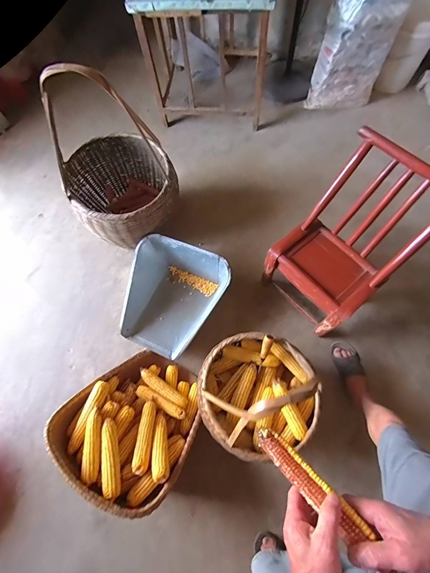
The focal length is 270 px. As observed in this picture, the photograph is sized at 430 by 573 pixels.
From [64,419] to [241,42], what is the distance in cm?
246.6

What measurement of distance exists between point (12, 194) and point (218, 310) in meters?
1.382

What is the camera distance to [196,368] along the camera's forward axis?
1202mm

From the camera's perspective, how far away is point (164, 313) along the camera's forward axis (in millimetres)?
1260

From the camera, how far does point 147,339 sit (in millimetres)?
1178

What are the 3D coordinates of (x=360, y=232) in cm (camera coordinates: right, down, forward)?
(55.2, -20.4, 103.9)

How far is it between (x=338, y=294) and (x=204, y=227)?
0.771 metres

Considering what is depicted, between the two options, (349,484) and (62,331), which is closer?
(349,484)

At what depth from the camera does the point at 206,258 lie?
3.865ft

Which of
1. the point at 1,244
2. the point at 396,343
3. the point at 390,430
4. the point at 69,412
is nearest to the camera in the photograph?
the point at 390,430

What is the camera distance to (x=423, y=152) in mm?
1586

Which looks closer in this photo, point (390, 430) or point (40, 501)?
point (390, 430)

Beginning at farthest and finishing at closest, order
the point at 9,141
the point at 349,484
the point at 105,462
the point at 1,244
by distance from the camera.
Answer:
the point at 9,141
the point at 1,244
the point at 349,484
the point at 105,462

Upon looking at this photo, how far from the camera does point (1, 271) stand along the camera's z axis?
1504 millimetres

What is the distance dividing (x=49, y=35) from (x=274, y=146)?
1.742m

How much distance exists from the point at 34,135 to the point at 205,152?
1.122 metres

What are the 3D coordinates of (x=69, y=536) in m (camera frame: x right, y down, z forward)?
(-0.536, 0.920, 1.010)

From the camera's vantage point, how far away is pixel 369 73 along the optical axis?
1.630 metres

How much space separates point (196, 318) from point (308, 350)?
0.522m

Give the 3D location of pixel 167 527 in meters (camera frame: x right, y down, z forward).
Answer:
(-0.172, 0.865, 0.988)

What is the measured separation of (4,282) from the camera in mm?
1482

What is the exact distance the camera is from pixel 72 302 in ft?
4.462

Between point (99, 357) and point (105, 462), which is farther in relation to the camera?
point (99, 357)
